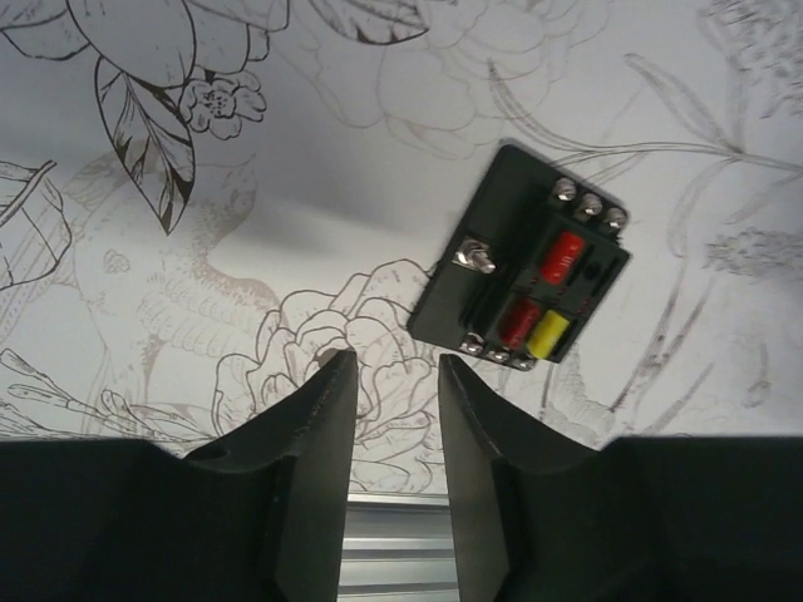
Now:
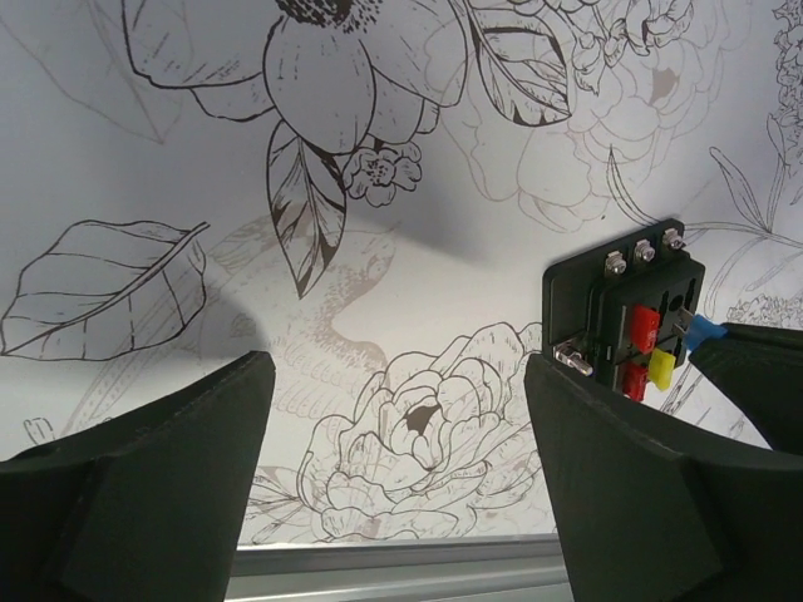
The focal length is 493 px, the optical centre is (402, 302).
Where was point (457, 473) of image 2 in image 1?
[393, 423]
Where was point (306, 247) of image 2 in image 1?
[160, 183]
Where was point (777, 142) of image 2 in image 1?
[720, 43]
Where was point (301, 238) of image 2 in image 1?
[153, 174]
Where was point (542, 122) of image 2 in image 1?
[394, 39]
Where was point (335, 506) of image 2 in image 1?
hidden
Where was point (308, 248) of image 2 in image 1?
[162, 184]
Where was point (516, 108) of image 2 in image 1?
[357, 26]
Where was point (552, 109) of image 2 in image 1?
[402, 25]
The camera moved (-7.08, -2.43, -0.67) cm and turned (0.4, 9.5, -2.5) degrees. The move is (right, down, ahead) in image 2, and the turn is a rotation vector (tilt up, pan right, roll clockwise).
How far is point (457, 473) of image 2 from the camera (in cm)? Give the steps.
Match in image 1: (393, 423)
Lens distortion: small
Without the rotation = (393, 423) rotated by (-0.4, -9.5, 2.5) degrees = (305, 427)
Shift in x = 305 − 457 = -152 px
Pixels from centre = 305 − 402 = -97 px
Depth = (focal length × move right − pixels from centre × move ahead) ÷ shift = (493 × (-7.08) − (-97) × (-0.67)) ÷ (-152) = (-3490.44 − 64.99) ÷ (-152) = -3555.43 ÷ (-152) = 23.4 cm
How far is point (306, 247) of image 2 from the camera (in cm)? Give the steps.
Match in image 1: (160, 183)
Lens distortion: small
Without the rotation = (160, 183) rotated by (-0.4, -9.5, 2.5) degrees = (55, 161)
Shift in x = 55 − 306 = -251 px
Pixels from centre = 55 − 402 = -347 px
Depth = (focal length × move right − pixels from centre × move ahead) ÷ shift = (493 × (-7.08) − (-347) × (-0.67)) ÷ (-251) = (-3490.44 − 232.49) ÷ (-251) = -3722.93 ÷ (-251) = 14.8 cm
